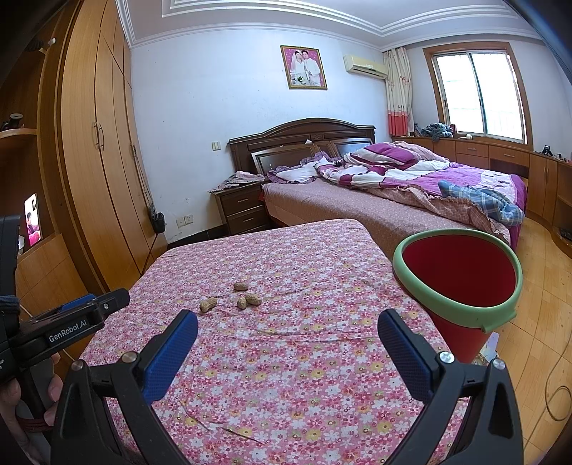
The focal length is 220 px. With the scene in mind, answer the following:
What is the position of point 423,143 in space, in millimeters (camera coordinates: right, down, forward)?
(2009, -1546, 2500)

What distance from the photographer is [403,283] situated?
277 millimetres

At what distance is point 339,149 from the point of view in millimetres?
2516

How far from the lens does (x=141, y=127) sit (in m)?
1.576

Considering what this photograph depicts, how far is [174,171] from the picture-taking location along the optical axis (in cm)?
189.5

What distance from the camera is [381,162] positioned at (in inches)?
62.90

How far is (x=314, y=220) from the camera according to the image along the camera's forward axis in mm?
1342

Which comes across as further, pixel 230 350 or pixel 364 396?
pixel 230 350

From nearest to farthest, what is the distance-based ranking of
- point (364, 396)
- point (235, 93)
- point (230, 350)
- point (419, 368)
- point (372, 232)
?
point (419, 368) < point (364, 396) < point (230, 350) < point (372, 232) < point (235, 93)

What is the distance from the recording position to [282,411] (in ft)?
0.539

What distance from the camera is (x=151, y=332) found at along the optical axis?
288mm

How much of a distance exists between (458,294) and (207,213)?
222.9 centimetres

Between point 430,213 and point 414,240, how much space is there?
1.742 feet

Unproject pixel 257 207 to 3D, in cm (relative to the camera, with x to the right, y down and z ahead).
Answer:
(-27.4, -38.6, 202.8)

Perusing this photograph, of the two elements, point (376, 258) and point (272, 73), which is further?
point (272, 73)

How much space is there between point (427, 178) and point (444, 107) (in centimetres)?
253.3

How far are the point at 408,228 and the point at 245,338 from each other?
72.6cm
